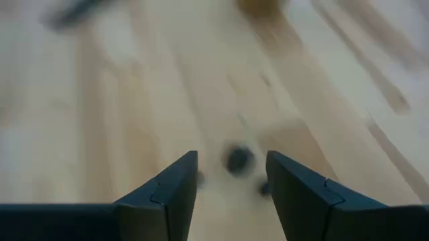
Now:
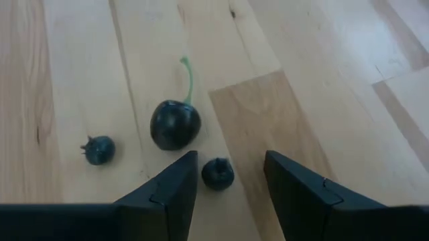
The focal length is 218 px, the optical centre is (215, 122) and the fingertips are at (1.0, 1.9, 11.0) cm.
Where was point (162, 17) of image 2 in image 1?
[219, 86]
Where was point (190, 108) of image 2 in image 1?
[244, 146]
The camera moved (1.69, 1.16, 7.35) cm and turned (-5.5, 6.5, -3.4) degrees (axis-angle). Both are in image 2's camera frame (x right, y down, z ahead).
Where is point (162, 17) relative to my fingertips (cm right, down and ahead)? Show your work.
Same point in image 1: (219, 86)
Lens distortion: small
Corrected for the turn = (219, 86) rotated by (5.5, -6.5, 3.4) degrees = (197, 63)
Disparity in y = 63 - 17 = 46 px
Pixels from centre = 63 - 122 = -59 px
Depth = (focal length × move down - pixels from centre × move ahead) / disparity = (218 × 1.16 - (-59) × 7.35) / 46 = (252.88 - (-433.65)) / 46 = 686.53 / 46 = 14.9 cm
Right of the camera = (x - centre x) × depth / focal length = (162 - 215) × 14.9 / 218 = -3.6 cm
Down from the camera = (y - centre y) × depth / focal length = (17 - 122) × 14.9 / 218 = -7.2 cm
From the fingertips = (right, down, depth) - fingertips = (-3.6, -7.2, 14.9) - (1.0, 1.9, 11.0) = (-4.6, -9.1, 3.9) cm
Between the fingers? no
